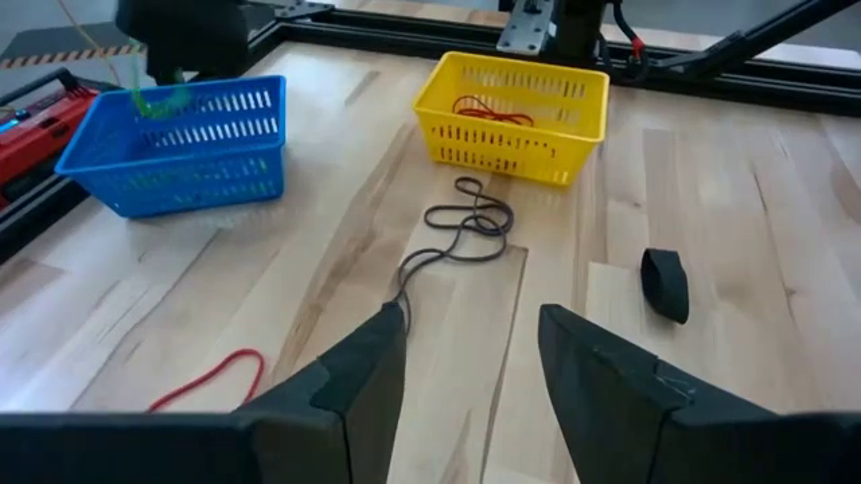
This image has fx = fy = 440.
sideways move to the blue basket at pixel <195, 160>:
7 in to the left
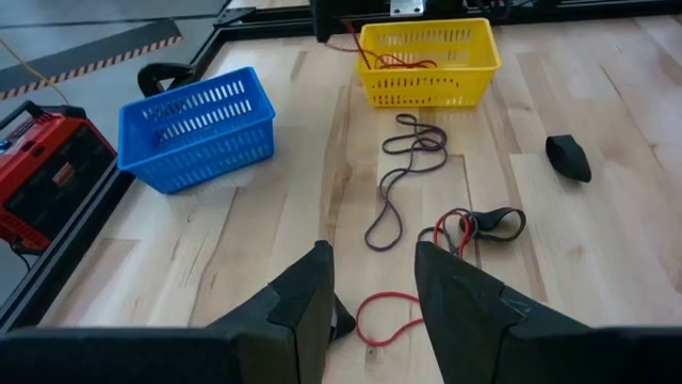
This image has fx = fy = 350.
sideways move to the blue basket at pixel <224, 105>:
6 in to the left
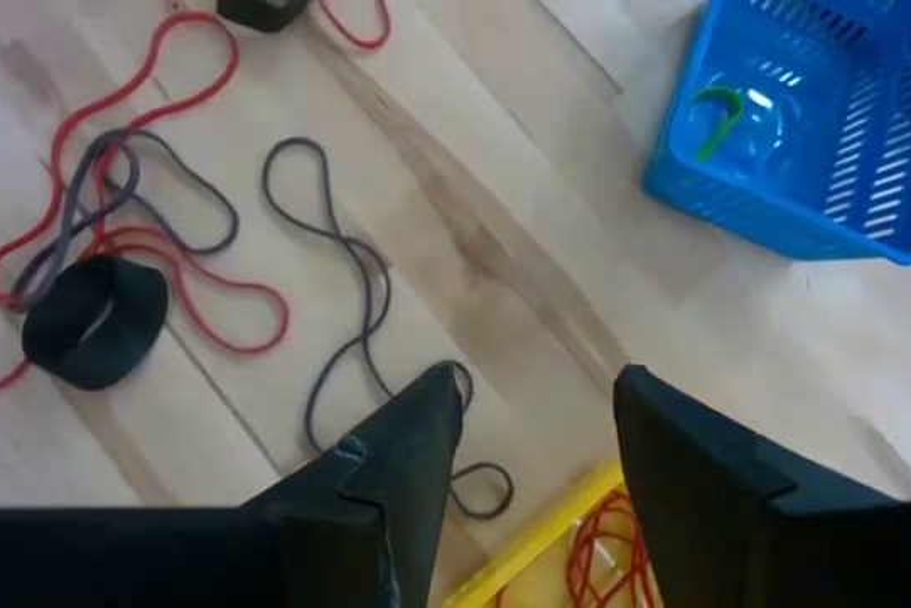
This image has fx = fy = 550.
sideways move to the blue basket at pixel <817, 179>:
6 in to the right
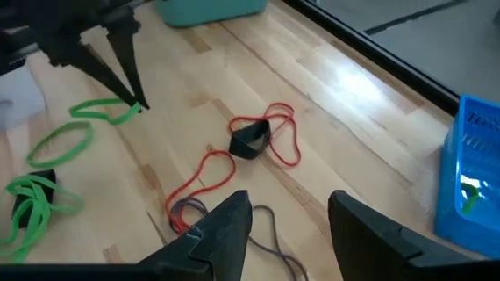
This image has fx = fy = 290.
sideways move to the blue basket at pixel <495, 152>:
9 in to the right
